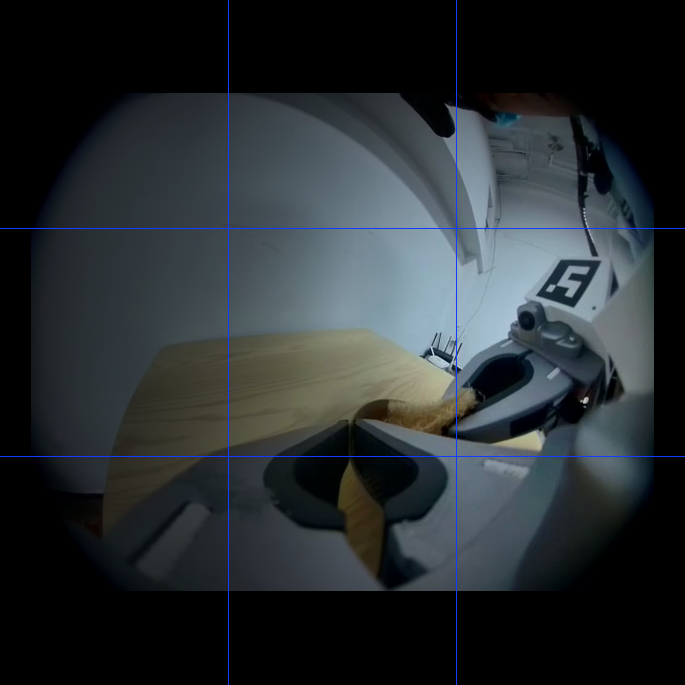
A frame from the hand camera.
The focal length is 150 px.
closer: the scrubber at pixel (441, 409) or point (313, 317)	The scrubber at pixel (441, 409).
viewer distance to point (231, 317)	0.267 m.
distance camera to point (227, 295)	0.244 m.
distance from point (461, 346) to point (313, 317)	2.010 m.
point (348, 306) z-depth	0.464 m.
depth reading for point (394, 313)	0.638 m.
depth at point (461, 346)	1.631 m.
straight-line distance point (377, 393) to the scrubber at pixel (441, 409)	0.134 m.
